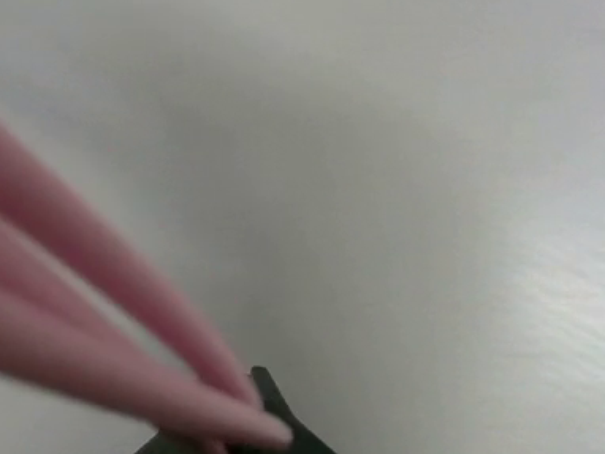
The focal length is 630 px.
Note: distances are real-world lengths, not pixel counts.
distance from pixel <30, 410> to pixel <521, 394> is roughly 13.6 cm
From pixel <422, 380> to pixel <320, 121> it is 6.9 cm.
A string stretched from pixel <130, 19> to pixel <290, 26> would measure 4.6 cm.
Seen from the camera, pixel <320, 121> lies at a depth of 16.2 cm.
